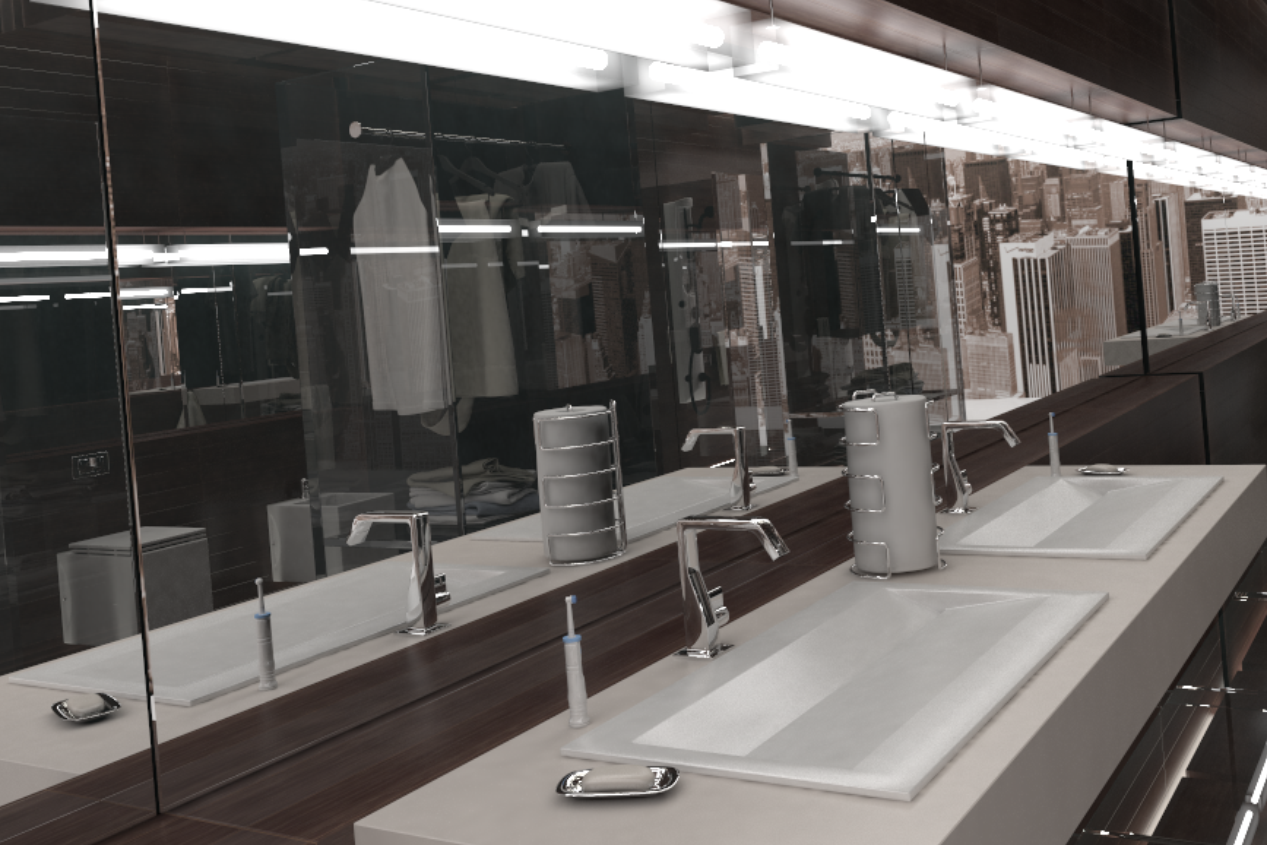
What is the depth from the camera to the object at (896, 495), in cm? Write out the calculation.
Opposite edges: (884, 393), (897, 573)
Real size across the view ≈ 26.7 cm
Apparent size = √((897 − 884)² + (573 − 393)²) = 180 px
Focal length ≈ 1300 px
Depth = focal length × real size / apparent size = 1300 × 26.7 / 180 = 192.8 cm
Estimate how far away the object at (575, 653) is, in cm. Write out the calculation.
Opposite edges: (570, 595), (580, 727)
Real size across the view ≈ 13.5 cm
Apparent size = √((580 − 570)² + (727 − 595)²) = 132 px
Depth = focal length × real size / apparent size = 1300 × 13.5 / 132 = 133.0 cm
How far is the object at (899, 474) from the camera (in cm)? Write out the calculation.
Opposite edges: (886, 393), (898, 574)
Real size across the view ≈ 26.9 cm
Apparent size = √((898 − 886)² + (574 − 393)²) = 181 px
Depth = focal length × real size / apparent size = 1300 × 26.9 / 181 = 193.2 cm
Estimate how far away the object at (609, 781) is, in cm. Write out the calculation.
Opposite edges: (557, 784), (678, 777)
Real size across the view ≈ 10.6 cm
Apparent size = √((678 − 557)² + (784 − 777)²) = 121 px
Depth = focal length × real size / apparent size = 1300 × 10.6 / 121 = 113.9 cm
